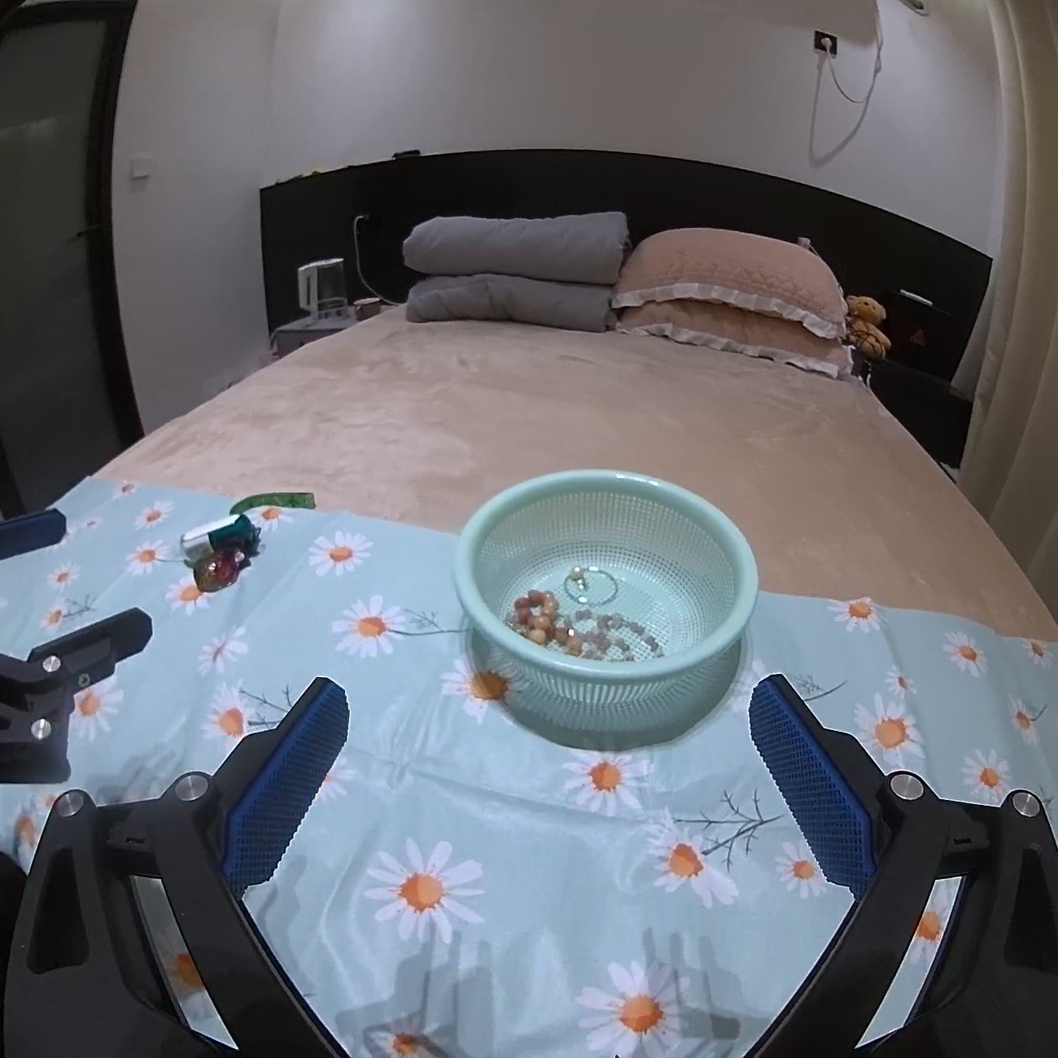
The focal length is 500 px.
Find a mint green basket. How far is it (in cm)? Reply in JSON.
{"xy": [676, 563], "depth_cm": 41.1}
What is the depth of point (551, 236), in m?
1.173
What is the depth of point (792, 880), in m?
0.215
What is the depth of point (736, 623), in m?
0.285
